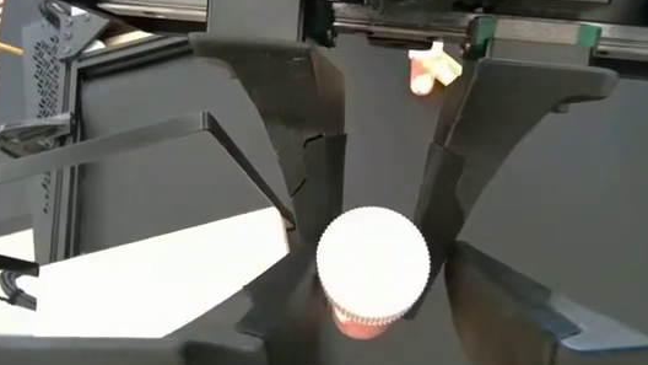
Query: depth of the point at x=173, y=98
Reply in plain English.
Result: The depth is 0.425 m.
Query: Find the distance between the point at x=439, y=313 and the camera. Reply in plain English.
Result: Somewhere near 0.304 m.
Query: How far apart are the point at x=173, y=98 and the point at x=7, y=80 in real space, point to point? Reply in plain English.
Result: I get 1.750 m.
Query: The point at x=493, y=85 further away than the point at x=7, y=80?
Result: No
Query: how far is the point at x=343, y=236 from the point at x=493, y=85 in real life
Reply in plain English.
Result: I get 0.049 m.
